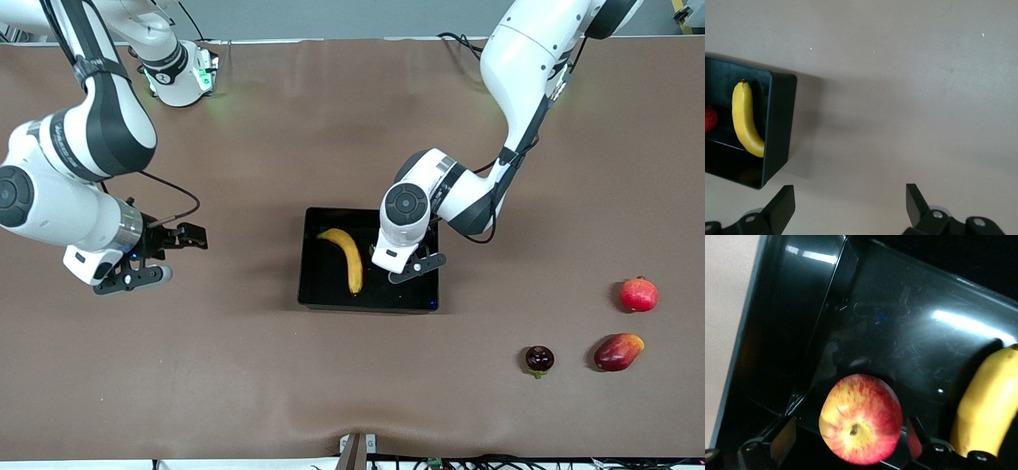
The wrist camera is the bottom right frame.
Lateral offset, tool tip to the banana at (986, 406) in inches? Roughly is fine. 5 inches to the right.
